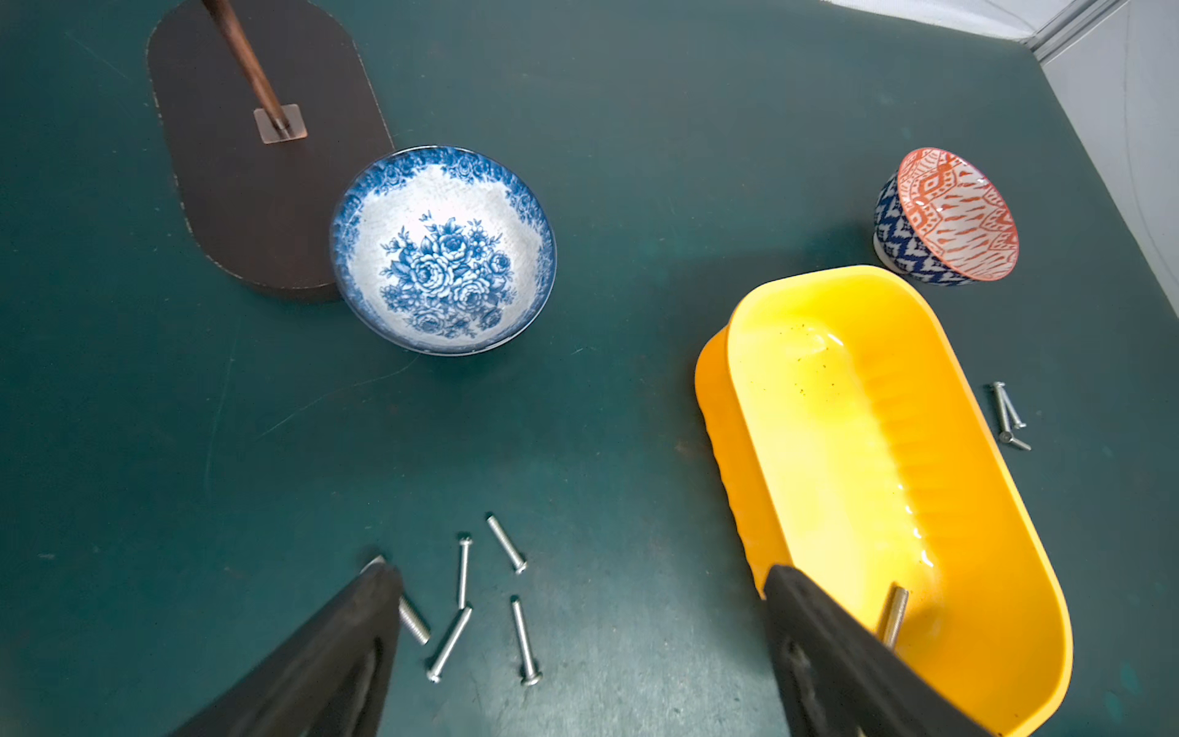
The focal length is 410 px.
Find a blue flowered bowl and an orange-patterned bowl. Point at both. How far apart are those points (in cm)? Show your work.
Blue flowered bowl: at (444, 249), depth ≈ 26.3 cm
Orange-patterned bowl: at (947, 236), depth ≈ 36.8 cm
Gap across the image ≈ 41.6 cm
Depth gap = 36.8 − 26.3 = 10.5 cm
Total distance = √(gap across the image² + depth gap²) = √(41.6² + 10.5²) = 42.9 cm
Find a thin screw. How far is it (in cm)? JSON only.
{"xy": [493, 523], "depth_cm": 23.4}
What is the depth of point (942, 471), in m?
0.270
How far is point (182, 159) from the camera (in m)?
0.239
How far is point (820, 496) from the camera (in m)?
0.286
